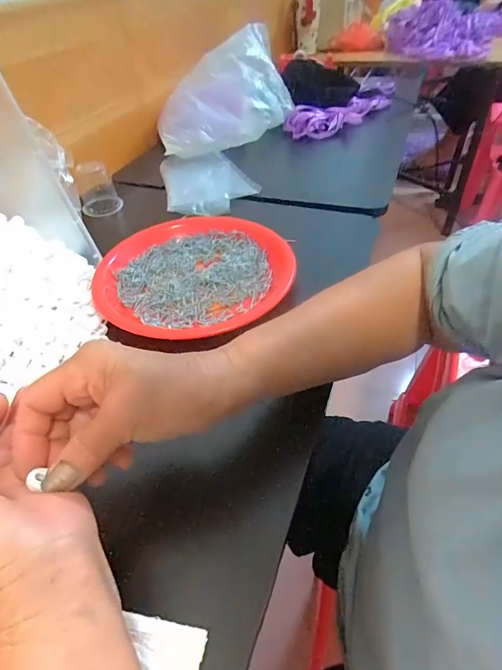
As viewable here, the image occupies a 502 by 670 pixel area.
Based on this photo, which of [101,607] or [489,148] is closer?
[101,607]

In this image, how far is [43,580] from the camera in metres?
0.170

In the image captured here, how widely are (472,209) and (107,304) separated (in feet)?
6.448

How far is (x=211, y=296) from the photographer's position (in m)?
0.446

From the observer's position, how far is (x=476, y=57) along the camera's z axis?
142.9 centimetres

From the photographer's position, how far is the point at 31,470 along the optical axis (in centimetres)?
22.8

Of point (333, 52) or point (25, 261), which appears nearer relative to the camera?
point (25, 261)

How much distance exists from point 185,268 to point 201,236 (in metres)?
0.068

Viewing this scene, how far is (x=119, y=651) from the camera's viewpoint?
0.173 metres

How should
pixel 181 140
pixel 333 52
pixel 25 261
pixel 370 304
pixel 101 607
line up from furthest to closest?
pixel 333 52 → pixel 181 140 → pixel 25 261 → pixel 370 304 → pixel 101 607

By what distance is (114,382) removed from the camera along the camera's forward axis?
0.217 m

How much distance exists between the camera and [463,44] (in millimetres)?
1399

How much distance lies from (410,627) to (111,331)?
0.353 m

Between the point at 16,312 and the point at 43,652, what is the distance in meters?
0.331

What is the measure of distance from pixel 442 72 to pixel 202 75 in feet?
4.270

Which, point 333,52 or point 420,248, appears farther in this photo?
point 333,52

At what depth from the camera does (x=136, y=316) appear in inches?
16.88

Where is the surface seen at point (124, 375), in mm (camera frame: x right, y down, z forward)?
(-70, 23, 218)

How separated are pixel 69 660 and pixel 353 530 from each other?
31.9cm

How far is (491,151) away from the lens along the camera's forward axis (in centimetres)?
169.1

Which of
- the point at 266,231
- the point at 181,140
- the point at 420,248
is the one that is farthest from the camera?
the point at 181,140

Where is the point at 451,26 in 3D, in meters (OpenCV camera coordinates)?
(0.739, -1.135, 1.442)

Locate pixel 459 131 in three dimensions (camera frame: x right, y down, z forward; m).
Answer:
(1.093, -1.062, 2.045)
